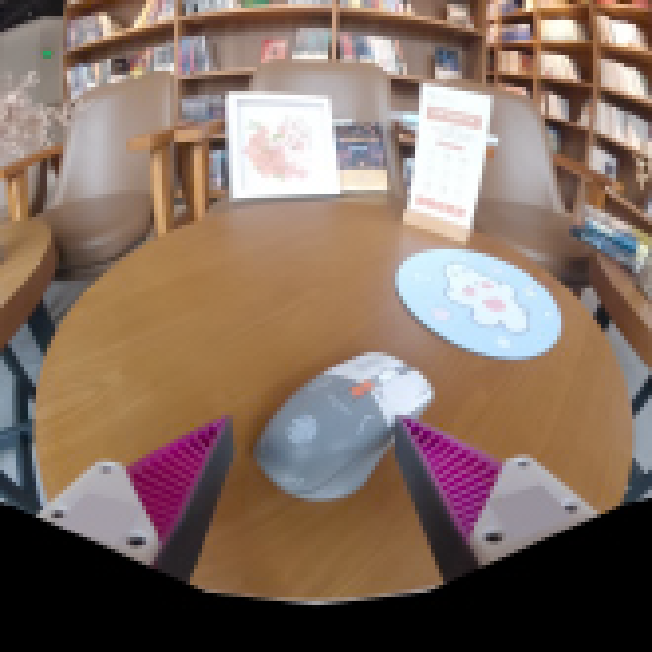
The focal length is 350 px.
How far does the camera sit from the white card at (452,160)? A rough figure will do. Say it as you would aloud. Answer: Forty-two centimetres
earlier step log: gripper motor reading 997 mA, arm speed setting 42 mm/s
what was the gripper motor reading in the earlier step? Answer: the gripper motor reading was 997 mA.
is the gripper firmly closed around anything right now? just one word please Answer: no
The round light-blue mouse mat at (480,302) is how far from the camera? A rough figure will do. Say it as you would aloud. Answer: Thirty-four centimetres
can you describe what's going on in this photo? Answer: a two-jawed gripper with pink ribbed pads is reaching over a round wooden table with a grey and white computer mouse between its jaws. a light blue round mat, a framed floral picture and a standing sign are also on the table. behind it are brown chairs and shelves full of books.
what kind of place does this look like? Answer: it looks like a library or bookshop seating area, with bookshelves in the background.
